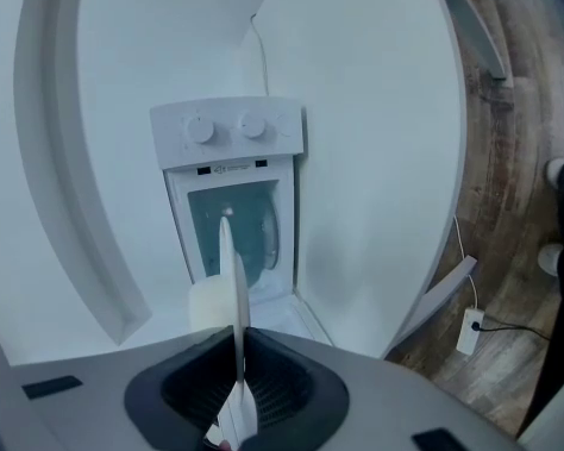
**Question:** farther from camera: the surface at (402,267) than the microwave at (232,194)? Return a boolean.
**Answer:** False

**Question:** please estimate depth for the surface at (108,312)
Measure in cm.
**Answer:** 48.7 centimeters

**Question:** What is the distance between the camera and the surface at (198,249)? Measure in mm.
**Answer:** 314 millimeters

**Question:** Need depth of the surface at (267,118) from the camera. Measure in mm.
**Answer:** 263 millimeters

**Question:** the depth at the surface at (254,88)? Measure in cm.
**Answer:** 53.9 centimeters

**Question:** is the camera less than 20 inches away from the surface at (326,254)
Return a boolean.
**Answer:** True

